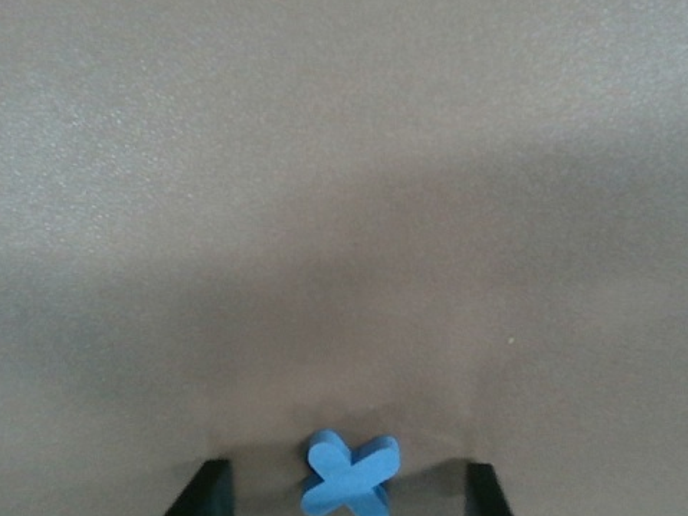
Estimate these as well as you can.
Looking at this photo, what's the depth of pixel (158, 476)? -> About 154 mm
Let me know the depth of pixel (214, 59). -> About 139 mm
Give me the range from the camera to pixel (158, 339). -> About 149 mm
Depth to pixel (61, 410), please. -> About 153 mm
